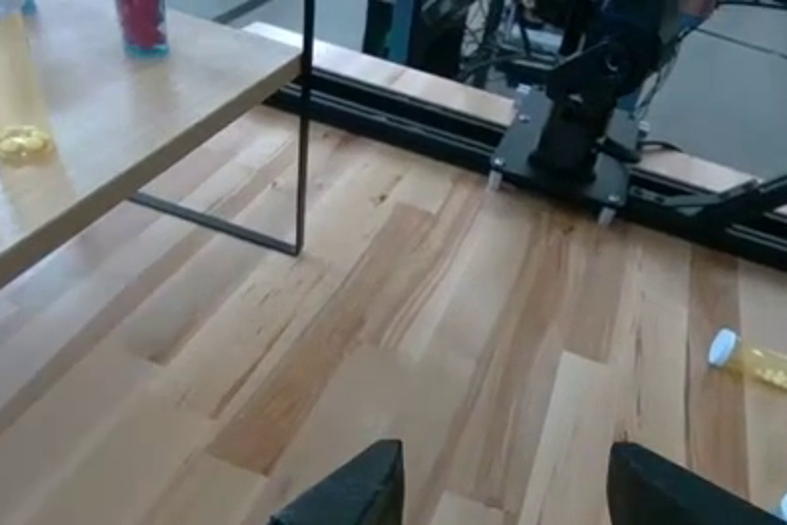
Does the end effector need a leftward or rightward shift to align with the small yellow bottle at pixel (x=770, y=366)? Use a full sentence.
The side of the gripper that the small yellow bottle at pixel (x=770, y=366) is on is the right.

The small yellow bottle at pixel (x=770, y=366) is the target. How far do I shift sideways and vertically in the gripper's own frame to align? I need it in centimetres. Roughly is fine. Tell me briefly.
You'd move 21 cm to the right and 11 cm down.

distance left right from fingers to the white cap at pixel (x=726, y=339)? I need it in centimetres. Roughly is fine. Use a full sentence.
The lateral move that lines the hand up with the white cap at pixel (x=726, y=339) is 18 cm to the right.

